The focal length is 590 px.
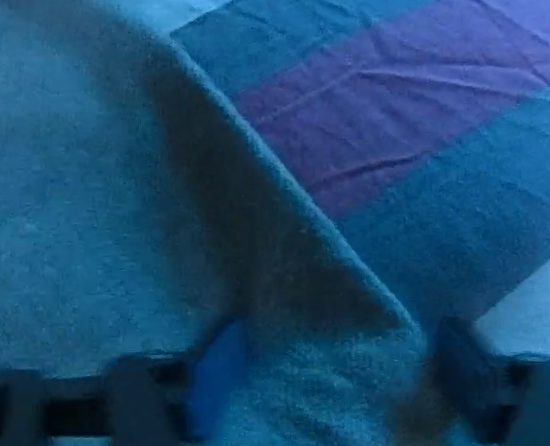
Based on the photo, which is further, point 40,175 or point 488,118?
point 488,118

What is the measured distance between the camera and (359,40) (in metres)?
0.21

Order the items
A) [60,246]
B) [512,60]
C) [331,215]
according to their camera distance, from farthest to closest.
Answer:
[512,60] → [331,215] → [60,246]

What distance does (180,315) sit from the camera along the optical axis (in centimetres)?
13.8

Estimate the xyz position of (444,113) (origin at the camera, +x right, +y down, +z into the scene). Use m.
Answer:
(0.057, -0.037, 0.191)

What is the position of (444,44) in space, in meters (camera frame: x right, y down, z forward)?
(0.064, -0.068, 0.209)

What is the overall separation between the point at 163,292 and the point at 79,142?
0.06 m

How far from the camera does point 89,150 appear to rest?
0.535 ft

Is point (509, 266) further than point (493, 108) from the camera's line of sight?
No

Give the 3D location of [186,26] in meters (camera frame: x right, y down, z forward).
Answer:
(-0.037, -0.079, 0.227)

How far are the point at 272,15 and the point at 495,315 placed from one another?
14.4 cm

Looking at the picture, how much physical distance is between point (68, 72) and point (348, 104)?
9.4 cm

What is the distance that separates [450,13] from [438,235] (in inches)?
4.08

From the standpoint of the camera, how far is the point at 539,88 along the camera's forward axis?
7.65 inches

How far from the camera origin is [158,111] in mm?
165

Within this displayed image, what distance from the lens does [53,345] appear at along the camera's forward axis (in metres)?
0.14

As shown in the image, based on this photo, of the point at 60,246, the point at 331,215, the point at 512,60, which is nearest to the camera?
the point at 60,246

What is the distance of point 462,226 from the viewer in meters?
0.17

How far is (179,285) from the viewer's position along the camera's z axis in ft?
0.47

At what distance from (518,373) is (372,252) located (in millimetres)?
79

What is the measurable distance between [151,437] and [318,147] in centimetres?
13.0

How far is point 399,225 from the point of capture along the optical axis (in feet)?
0.56
